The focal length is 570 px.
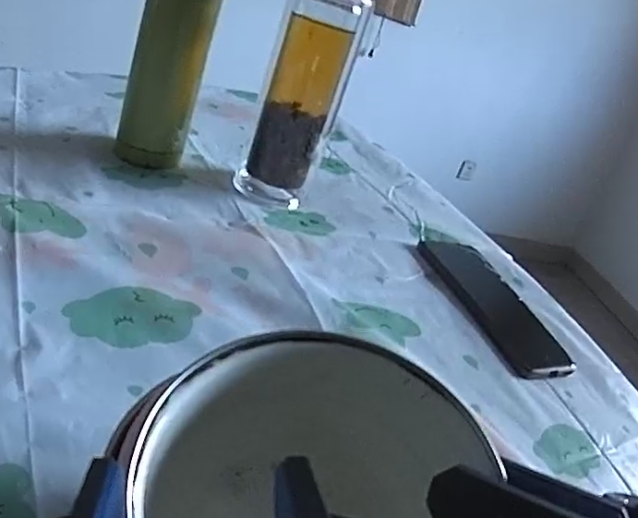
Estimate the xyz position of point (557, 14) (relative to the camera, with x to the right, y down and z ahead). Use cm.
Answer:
(114.5, -113.6, 228.4)

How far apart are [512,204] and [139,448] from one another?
2930mm

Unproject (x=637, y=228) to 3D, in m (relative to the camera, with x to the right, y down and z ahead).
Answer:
(1.876, -0.231, 2.923)

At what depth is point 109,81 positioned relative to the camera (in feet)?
2.030

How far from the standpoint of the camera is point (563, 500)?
5.38 inches

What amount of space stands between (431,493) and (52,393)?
161mm

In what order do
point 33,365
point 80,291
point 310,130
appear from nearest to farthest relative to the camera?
point 33,365, point 80,291, point 310,130

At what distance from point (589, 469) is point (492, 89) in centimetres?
230.8

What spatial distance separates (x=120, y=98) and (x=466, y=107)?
6.683 ft

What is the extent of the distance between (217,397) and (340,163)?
0.484 meters

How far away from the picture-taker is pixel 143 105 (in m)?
0.423

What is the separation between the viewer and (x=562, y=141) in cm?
273.4

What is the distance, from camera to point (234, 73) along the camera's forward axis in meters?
1.839

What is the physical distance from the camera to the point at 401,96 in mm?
2190

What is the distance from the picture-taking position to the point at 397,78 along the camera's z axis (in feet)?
7.002

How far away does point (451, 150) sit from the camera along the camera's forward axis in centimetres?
245.3

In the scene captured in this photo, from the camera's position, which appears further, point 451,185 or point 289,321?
point 451,185

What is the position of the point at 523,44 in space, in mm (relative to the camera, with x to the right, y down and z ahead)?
(947, -962, 2300)

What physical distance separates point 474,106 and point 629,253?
1408 mm

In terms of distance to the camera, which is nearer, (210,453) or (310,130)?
(210,453)

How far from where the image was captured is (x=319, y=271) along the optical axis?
0.387m

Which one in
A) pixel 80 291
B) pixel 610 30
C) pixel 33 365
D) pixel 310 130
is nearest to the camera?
pixel 33 365

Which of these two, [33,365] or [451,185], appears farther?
[451,185]
